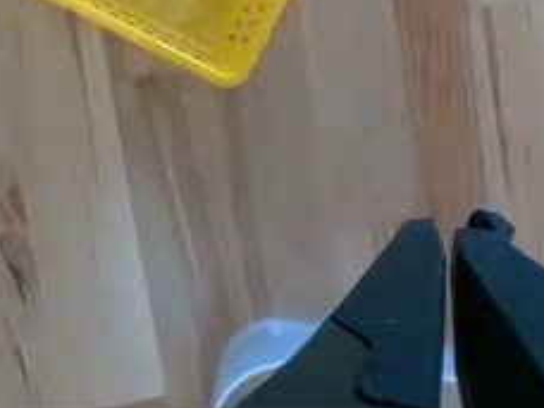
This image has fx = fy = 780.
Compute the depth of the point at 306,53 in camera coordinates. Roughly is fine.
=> 14 inches
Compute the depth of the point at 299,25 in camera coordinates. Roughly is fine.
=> 14 inches
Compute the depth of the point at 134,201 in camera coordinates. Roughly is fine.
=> 14 inches
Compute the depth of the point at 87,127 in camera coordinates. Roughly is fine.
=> 14 inches
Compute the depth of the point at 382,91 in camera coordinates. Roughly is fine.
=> 14 inches
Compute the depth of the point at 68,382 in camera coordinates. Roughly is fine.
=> 15 inches
